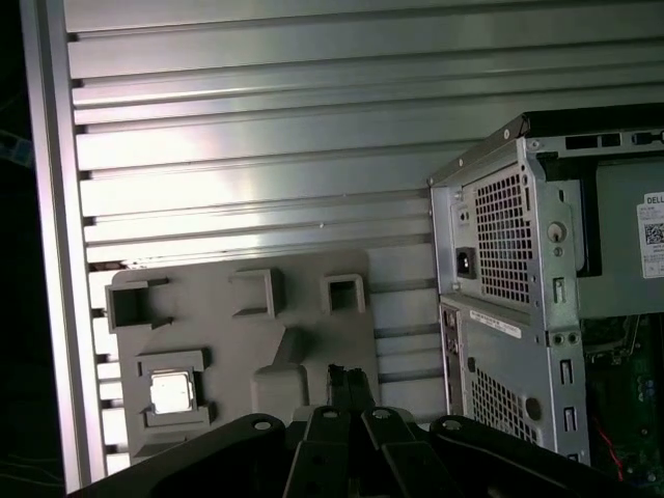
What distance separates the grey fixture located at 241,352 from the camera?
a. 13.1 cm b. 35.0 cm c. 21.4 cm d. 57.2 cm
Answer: b.
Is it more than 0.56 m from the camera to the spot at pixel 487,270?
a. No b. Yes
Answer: a.
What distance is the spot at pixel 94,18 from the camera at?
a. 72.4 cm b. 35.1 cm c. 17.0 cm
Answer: b.
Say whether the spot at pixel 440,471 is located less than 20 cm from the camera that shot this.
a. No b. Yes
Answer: b.
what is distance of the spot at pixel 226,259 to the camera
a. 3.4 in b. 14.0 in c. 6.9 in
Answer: b.
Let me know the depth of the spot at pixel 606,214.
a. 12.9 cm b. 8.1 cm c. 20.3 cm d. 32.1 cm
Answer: c.
